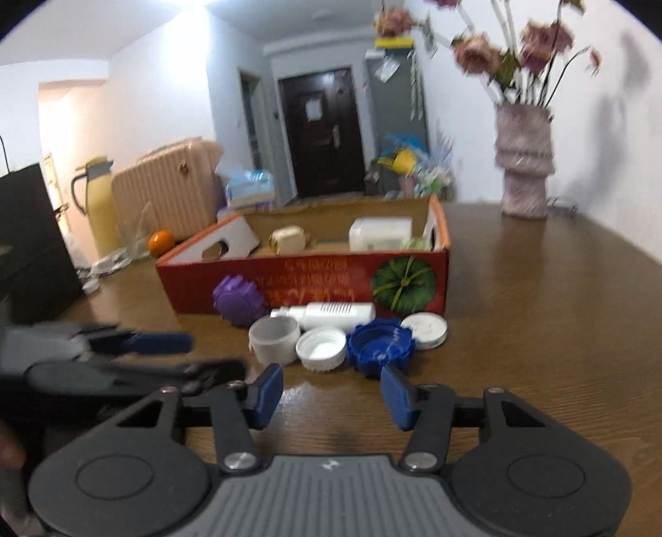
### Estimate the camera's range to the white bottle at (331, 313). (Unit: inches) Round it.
10 inches

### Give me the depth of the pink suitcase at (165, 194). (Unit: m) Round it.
0.62 metres

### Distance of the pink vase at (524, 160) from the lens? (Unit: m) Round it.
0.46 metres

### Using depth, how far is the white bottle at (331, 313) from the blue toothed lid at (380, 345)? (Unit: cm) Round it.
5 centimetres

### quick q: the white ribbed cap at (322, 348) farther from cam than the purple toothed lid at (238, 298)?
no

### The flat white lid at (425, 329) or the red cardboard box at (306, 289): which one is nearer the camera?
the flat white lid

